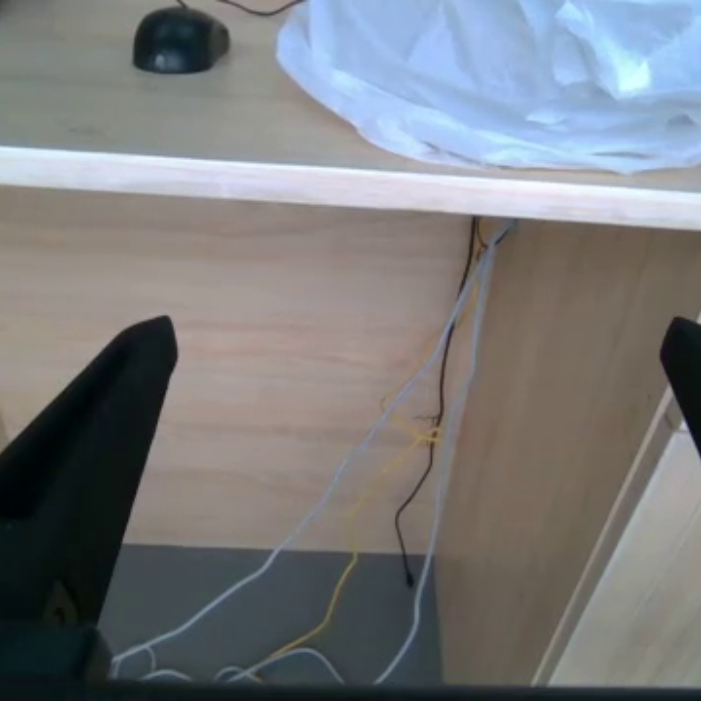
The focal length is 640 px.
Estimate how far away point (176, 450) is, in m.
1.069
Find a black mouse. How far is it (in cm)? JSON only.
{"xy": [180, 36], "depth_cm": 41.1}
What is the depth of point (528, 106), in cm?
26.9
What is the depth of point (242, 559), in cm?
117.8
